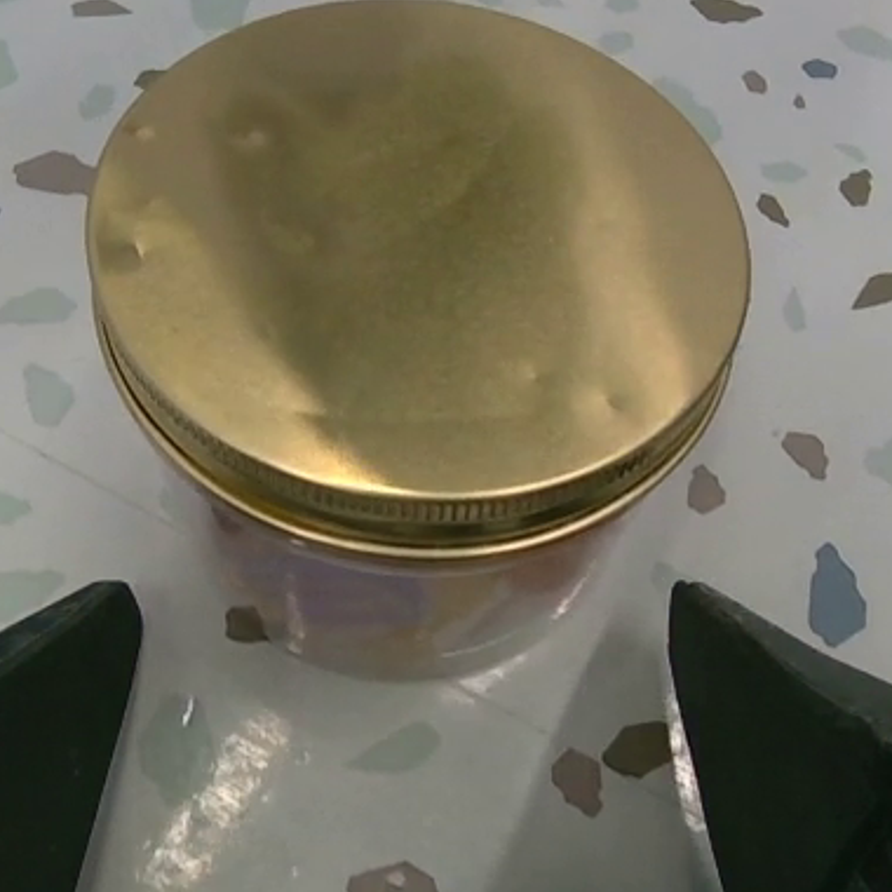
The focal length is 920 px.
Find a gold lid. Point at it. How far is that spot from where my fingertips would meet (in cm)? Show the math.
Where the fingertips would meet: pixel (401, 605), depth ~ 14.8 cm
Gold lid: pixel (419, 259), depth ~ 10.8 cm
Forward = object depth - fingertip depth = 10.8 - 14.8 = -4.0 cm
Right of the fingertips ~ 0.4 cm
Down from the fingertips ~ -4.7 cm
Total distance = sqrt(forward**2 + right**2 + down**2) = sqrt((-4.0)**2 + 0.4**2 + (-4.7)**2) = 6.2 cm
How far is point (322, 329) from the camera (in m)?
0.102
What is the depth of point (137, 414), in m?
0.105
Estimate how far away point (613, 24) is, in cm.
23.9
